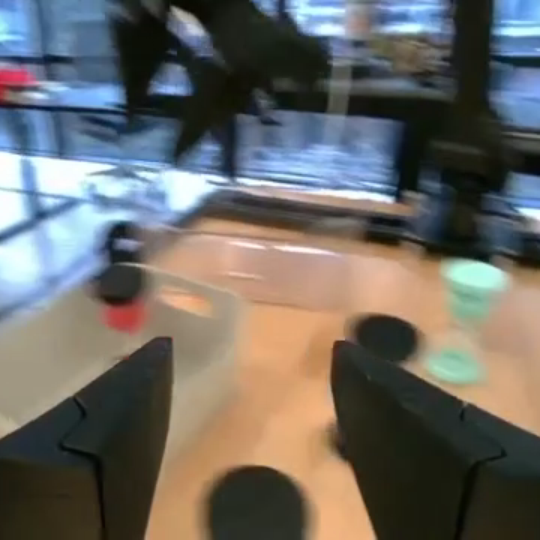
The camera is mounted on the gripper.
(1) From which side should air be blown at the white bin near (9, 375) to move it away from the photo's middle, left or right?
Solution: Right.
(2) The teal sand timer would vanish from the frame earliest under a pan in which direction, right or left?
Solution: Left.
